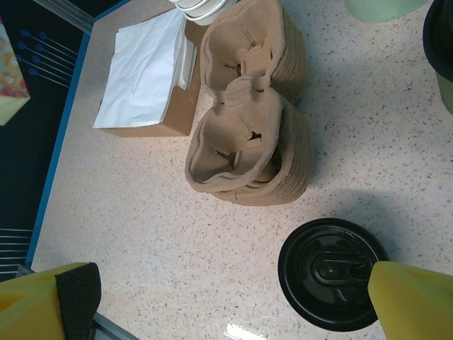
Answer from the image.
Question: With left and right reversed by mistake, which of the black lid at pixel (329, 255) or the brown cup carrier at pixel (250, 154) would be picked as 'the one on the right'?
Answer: the brown cup carrier

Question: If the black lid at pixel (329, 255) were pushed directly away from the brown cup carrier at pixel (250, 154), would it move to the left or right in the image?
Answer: right

